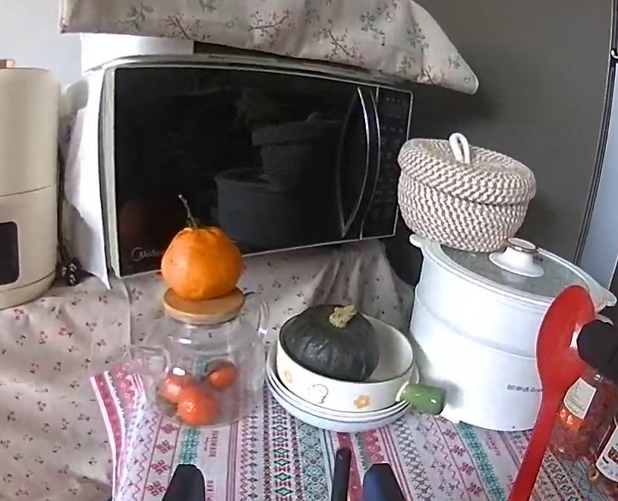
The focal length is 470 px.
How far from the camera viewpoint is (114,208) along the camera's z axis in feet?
1.613

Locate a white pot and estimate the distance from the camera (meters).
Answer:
[490,346], 0.463 meters

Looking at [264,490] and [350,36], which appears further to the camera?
[350,36]

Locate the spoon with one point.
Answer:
(542, 422)

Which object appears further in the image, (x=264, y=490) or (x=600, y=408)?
(x=600, y=408)

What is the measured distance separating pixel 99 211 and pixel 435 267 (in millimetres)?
389

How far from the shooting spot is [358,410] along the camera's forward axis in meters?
0.454

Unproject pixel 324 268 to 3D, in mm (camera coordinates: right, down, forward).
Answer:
(25, 30, 766)

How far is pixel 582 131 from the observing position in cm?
66.4

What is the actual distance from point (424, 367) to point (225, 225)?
0.305 meters

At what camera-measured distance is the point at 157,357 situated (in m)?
0.452

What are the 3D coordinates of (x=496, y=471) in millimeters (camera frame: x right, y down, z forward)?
(211, 230, 438)

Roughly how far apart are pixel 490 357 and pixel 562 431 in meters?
0.141

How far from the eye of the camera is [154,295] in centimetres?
58.9

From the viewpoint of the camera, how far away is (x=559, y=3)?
0.646m

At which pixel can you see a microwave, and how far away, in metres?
(240, 166), 0.582 metres

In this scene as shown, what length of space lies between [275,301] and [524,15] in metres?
0.683

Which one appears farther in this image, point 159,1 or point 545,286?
point 545,286

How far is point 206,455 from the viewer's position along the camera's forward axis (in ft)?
1.379

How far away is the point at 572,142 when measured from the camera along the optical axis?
68.2 cm
